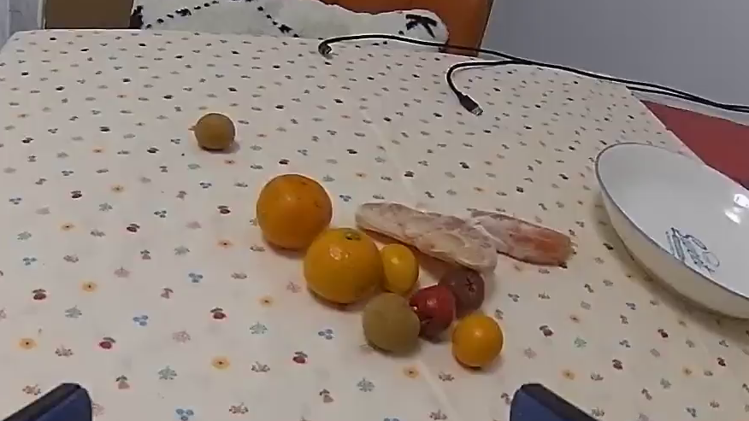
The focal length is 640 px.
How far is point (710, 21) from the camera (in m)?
1.056
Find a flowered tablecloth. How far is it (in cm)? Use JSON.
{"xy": [107, 266], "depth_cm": 32.0}
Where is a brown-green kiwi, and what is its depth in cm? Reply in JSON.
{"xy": [391, 322], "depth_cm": 29.6}
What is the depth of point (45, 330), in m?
0.277
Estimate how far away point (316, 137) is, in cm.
46.9
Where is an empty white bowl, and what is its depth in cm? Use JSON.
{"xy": [707, 228], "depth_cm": 45.3}
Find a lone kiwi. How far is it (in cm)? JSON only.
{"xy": [214, 131], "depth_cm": 42.1}
